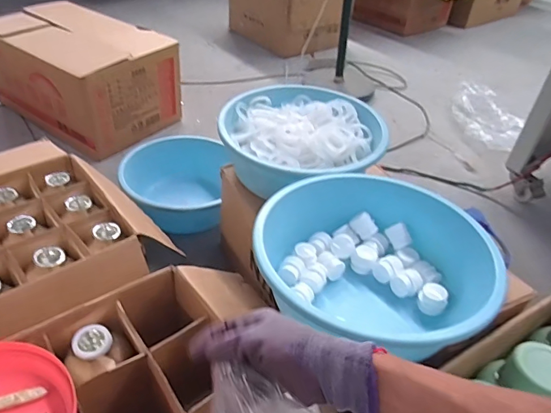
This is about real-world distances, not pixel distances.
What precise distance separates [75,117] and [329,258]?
1012 mm

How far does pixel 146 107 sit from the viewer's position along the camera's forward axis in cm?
150.1

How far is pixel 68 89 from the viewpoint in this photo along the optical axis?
1.293m

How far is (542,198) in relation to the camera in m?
1.443

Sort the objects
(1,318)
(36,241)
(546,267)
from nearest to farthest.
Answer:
(1,318) < (36,241) < (546,267)

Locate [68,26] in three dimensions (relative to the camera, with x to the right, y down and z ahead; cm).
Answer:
(-71.4, -61.8, 147.5)

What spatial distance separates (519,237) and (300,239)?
0.850 meters

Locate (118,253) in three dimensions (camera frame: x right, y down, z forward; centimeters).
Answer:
(-30.3, 9.0, 82.5)

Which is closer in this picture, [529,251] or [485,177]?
[529,251]

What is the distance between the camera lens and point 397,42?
2.433 meters

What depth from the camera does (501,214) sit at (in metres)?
1.431

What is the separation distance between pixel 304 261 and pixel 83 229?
1.452 ft

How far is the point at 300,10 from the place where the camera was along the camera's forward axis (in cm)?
207.5

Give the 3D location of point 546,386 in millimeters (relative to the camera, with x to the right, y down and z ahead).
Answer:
(364, 244, 629)

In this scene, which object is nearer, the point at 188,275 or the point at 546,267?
the point at 188,275

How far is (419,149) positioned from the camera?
64.91 inches

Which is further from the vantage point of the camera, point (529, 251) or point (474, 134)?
point (474, 134)

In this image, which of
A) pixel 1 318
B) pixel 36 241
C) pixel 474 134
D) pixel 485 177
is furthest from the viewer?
pixel 474 134

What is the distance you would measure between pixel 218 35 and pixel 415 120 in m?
1.263

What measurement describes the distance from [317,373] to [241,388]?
68mm

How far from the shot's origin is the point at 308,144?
0.932 m

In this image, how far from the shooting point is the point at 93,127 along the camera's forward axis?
1346 mm

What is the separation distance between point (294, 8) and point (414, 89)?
66.4 centimetres
